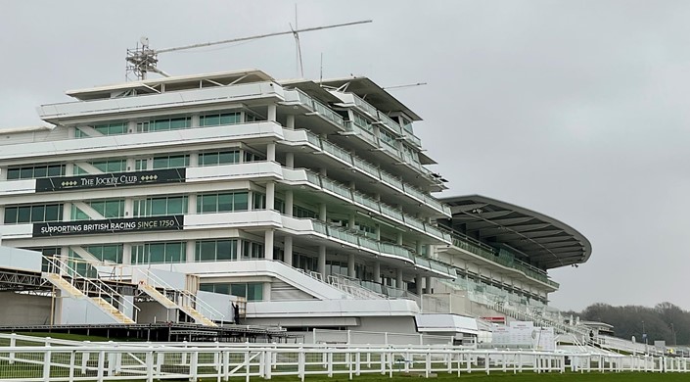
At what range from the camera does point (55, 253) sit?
68875 mm

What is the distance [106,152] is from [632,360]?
1472 inches

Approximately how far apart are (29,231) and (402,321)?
89.3 ft

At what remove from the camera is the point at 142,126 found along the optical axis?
2707 inches

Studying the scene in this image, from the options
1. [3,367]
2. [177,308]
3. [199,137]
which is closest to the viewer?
[3,367]

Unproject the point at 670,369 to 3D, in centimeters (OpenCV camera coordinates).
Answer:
(1783, 977, 5397)

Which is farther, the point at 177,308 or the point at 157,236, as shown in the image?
the point at 157,236

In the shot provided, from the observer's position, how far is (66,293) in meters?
51.3

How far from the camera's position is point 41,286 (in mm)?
51688

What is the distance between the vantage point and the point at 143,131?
68.6 meters

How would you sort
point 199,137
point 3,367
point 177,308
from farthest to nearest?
point 199,137 > point 177,308 > point 3,367

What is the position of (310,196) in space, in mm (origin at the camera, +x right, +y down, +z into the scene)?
(-2472, 388, 71188)

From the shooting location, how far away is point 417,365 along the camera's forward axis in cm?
3803

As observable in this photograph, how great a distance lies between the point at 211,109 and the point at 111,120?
26.5ft

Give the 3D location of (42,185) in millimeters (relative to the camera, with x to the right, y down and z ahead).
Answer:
(-21309, -379, 69500)

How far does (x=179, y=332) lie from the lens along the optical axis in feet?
160

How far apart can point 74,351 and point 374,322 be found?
43314mm

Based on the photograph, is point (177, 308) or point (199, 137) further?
point (199, 137)

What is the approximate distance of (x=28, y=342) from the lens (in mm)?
32844

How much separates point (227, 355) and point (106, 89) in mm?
49234

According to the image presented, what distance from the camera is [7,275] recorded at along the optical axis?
161 ft

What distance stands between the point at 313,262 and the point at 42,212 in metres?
20.3
